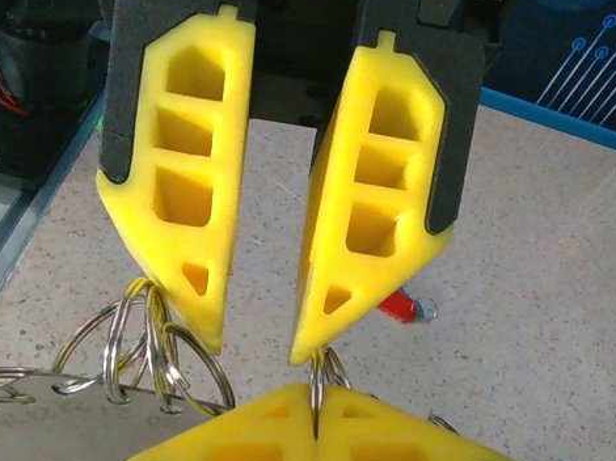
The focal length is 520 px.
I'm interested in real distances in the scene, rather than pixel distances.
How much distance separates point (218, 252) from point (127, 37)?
4.3 cm

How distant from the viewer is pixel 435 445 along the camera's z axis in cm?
6.9

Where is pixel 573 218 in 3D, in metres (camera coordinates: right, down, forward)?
(0.281, -0.013, 0.540)

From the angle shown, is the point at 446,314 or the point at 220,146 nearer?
the point at 220,146

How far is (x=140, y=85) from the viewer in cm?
9.4

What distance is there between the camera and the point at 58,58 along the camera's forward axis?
34.5cm

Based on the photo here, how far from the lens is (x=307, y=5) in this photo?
11.5 cm

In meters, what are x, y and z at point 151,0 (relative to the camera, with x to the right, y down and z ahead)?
(-0.029, -0.043, 0.095)

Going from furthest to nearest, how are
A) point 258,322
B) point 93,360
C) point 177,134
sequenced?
1. point 258,322
2. point 93,360
3. point 177,134

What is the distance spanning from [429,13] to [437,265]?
336 mm

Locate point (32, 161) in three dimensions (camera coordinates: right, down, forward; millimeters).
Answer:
(-185, -46, 342)

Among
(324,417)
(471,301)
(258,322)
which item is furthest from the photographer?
(471,301)

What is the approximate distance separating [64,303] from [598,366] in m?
0.38

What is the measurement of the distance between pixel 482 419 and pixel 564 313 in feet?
0.49

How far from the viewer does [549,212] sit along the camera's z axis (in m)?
0.53

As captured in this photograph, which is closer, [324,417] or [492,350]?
[324,417]

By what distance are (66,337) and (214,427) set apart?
238mm

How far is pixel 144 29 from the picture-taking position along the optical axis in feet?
0.31

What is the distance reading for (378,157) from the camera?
10.0 cm

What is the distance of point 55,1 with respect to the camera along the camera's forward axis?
0.30m

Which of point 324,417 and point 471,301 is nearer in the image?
point 324,417

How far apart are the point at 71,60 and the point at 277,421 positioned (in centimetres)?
35.2

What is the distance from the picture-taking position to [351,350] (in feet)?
1.10
